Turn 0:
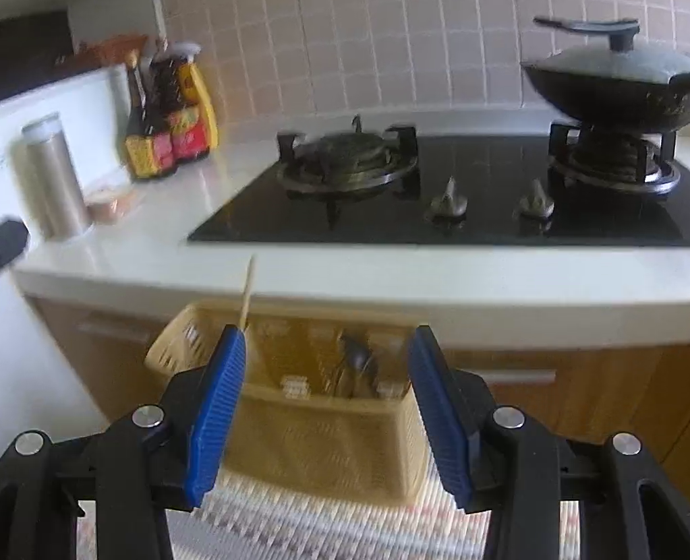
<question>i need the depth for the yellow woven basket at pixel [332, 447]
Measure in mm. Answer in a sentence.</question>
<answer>Measured from the camera, the yellow woven basket at pixel [332, 447] is 253 mm away.</answer>
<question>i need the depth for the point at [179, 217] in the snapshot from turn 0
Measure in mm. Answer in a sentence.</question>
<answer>The picture puts the point at [179, 217] in the snapshot from turn 0 at a depth of 570 mm.</answer>
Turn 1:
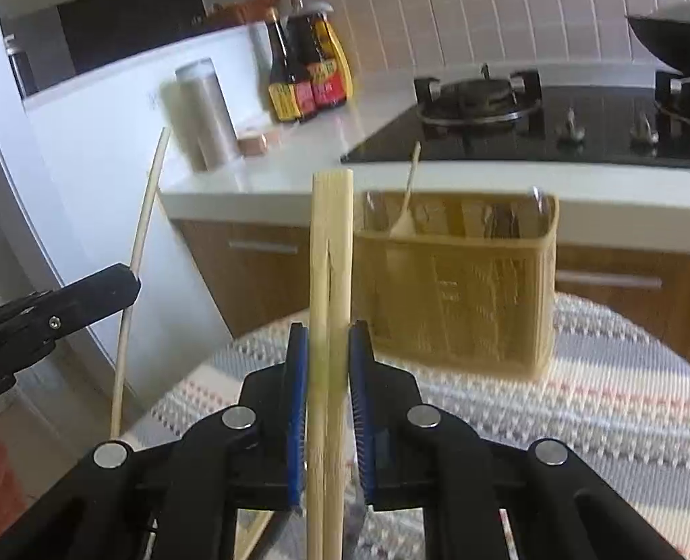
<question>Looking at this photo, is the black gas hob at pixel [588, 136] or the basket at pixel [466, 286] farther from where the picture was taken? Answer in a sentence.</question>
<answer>As for the black gas hob at pixel [588, 136] and the basket at pixel [466, 286], the farther away is the black gas hob.</answer>
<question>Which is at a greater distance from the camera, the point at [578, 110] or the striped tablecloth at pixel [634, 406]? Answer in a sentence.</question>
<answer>Of the point at [578, 110] and the striped tablecloth at pixel [634, 406], the one farther from the camera is the point at [578, 110].</answer>
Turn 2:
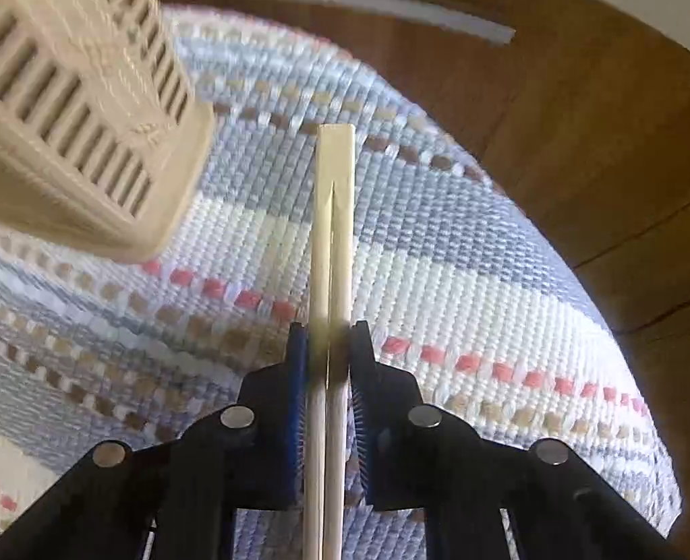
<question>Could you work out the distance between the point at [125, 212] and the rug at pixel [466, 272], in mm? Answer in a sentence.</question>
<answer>distance from the point at [125, 212] to the rug at pixel [466, 272] is roughly 109 mm</answer>
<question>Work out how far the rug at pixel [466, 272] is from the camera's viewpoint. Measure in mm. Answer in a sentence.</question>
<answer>The depth at the rug at pixel [466, 272] is 141 mm.</answer>
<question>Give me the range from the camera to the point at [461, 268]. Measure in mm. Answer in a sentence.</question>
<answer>The point at [461, 268] sits 141 mm from the camera.</answer>
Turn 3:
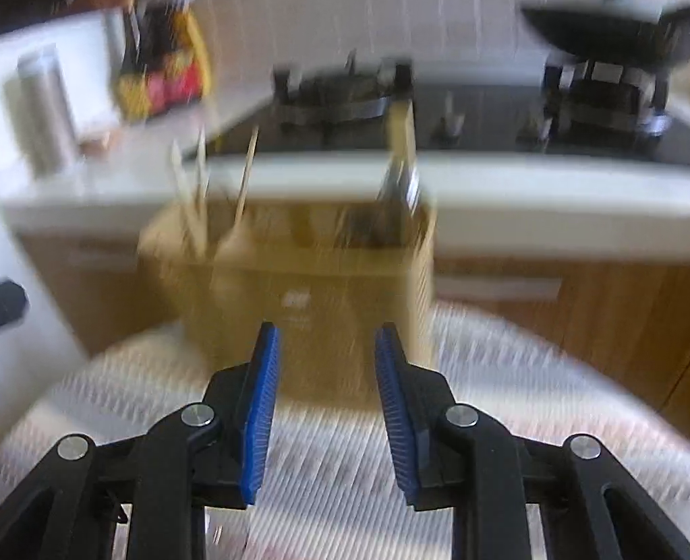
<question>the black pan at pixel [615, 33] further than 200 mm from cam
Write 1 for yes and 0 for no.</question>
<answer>1</answer>
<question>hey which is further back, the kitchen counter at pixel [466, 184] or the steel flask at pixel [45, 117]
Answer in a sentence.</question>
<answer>In terms of distance to the camera, between the kitchen counter at pixel [466, 184] and the steel flask at pixel [45, 117] the larger belongs to the steel flask.</answer>
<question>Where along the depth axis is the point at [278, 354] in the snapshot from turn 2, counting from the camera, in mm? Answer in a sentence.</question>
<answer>As far as I can tell, the point at [278, 354] in the snapshot from turn 2 is 133 mm from the camera.</answer>
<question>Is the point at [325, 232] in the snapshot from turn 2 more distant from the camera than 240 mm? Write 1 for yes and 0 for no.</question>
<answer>0</answer>
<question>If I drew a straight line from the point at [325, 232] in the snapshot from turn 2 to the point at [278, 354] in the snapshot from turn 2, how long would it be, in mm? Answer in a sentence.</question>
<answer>Measured point to point, the point at [325, 232] in the snapshot from turn 2 and the point at [278, 354] in the snapshot from turn 2 are 43 mm apart.</answer>
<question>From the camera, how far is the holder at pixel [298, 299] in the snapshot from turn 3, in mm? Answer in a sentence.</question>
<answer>The camera sees the holder at pixel [298, 299] in the snapshot from turn 3 at a depth of 232 mm.</answer>
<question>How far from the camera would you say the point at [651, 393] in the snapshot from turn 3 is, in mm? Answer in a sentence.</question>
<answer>Measured from the camera, the point at [651, 393] in the snapshot from turn 3 is 431 mm away.</answer>
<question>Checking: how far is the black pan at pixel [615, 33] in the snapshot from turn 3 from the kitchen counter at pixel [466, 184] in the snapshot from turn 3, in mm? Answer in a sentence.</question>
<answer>A string stretched from the black pan at pixel [615, 33] in the snapshot from turn 3 to the kitchen counter at pixel [466, 184] in the snapshot from turn 3 would measure 308 mm.</answer>
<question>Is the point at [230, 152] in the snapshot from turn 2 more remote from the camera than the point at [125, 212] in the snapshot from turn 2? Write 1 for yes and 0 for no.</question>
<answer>1</answer>
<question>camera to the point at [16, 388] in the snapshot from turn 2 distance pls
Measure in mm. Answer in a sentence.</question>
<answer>The picture puts the point at [16, 388] in the snapshot from turn 2 at a depth of 125 mm.</answer>
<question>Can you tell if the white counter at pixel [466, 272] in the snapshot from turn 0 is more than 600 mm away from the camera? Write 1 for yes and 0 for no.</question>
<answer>0</answer>
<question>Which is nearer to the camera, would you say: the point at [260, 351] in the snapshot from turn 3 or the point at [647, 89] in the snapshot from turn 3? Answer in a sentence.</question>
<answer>Of the point at [260, 351] in the snapshot from turn 3 and the point at [647, 89] in the snapshot from turn 3, the shallower in depth is the point at [260, 351] in the snapshot from turn 3.</answer>
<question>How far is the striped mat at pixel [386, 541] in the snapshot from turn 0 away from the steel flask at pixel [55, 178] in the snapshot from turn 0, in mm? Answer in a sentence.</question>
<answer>Measured point to point, the striped mat at pixel [386, 541] in the snapshot from turn 0 and the steel flask at pixel [55, 178] in the snapshot from turn 0 are 636 mm apart.</answer>
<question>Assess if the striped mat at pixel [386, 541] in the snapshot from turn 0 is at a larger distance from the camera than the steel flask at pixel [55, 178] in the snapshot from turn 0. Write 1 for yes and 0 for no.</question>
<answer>0</answer>
